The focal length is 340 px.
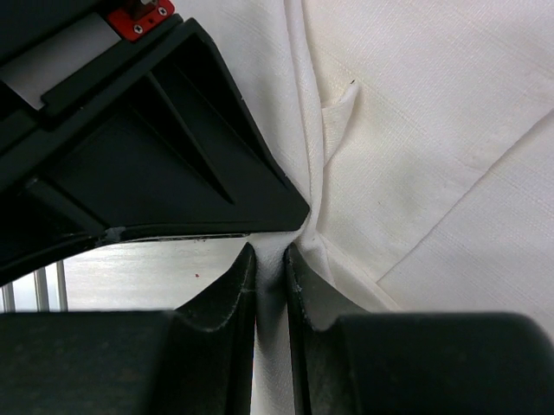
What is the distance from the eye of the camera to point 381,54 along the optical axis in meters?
0.137

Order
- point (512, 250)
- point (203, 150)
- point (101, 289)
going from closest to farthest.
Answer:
point (203, 150)
point (512, 250)
point (101, 289)

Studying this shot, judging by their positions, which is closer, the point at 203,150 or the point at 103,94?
the point at 103,94

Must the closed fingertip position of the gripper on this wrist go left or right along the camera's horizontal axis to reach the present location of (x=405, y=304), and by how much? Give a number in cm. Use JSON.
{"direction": "right", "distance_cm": 5.6}

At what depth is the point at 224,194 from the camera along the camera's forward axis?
11.4 cm

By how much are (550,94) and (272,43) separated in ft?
0.352

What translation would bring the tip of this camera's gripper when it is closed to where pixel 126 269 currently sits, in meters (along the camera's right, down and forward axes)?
(-0.081, 0.013, 0.038)

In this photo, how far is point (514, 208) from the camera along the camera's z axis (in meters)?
0.126

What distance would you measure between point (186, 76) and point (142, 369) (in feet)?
0.324

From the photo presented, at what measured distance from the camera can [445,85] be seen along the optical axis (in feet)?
0.428

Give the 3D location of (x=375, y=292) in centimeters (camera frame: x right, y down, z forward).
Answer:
(4.3, 3.6, 14.4)

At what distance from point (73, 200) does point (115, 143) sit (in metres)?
0.020

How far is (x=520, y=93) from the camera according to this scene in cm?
12.3

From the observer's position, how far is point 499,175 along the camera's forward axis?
0.127 m

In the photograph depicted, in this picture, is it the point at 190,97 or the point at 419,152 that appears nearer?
the point at 190,97

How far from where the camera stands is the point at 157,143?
3.95 inches

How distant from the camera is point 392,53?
13.6 cm

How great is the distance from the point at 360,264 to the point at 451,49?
0.093 meters

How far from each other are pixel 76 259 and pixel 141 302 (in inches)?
1.98

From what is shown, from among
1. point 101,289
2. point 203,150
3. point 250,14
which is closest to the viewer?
point 203,150

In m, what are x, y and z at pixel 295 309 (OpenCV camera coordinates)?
(0.005, 0.026, 0.085)

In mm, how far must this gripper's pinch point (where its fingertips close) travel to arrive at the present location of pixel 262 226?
28

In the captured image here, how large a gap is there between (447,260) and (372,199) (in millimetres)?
38

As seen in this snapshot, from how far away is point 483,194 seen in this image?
0.129m

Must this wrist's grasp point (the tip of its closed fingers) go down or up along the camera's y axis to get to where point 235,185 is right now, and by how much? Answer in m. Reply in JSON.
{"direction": "up", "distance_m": 0.029}

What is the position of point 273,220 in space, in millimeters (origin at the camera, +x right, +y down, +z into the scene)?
(-1, 5, 128)

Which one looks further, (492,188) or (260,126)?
(260,126)
